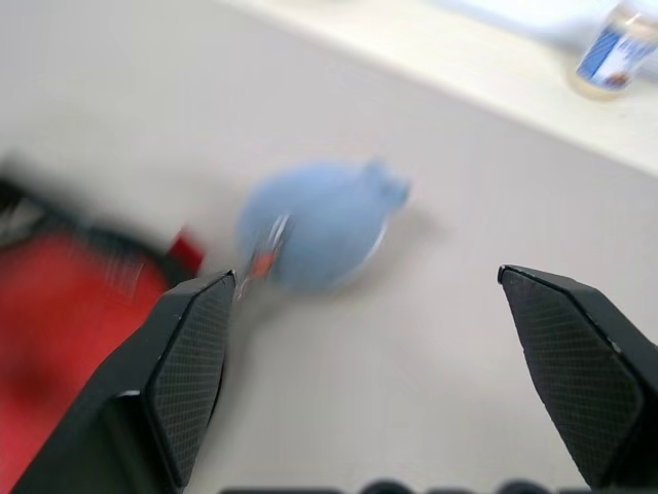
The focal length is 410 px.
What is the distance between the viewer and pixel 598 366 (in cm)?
6.9

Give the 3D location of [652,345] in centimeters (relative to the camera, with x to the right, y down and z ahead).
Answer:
(5.4, 1.6, 6.6)

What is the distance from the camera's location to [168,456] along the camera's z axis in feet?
0.214

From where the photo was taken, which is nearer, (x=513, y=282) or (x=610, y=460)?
(x=610, y=460)

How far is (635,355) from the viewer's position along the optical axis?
6.4cm

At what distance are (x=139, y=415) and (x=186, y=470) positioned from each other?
1.8 cm

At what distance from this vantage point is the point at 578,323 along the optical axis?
74 millimetres

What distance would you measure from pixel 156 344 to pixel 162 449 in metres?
0.017

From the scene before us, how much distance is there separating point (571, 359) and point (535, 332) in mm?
15

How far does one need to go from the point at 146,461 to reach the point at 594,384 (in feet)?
0.250

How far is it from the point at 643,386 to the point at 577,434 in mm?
20

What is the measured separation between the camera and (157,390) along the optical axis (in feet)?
0.204

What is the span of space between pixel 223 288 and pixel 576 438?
0.078 meters

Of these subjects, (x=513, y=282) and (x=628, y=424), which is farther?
(x=513, y=282)

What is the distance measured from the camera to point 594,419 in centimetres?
7.0

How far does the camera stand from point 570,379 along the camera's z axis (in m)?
0.077

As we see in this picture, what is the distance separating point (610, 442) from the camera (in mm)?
66

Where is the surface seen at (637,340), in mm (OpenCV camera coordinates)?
(53, 16, 67)

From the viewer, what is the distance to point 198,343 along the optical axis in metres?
0.079

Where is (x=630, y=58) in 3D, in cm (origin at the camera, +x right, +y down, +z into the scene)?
(35.4, -21.8, 46.2)
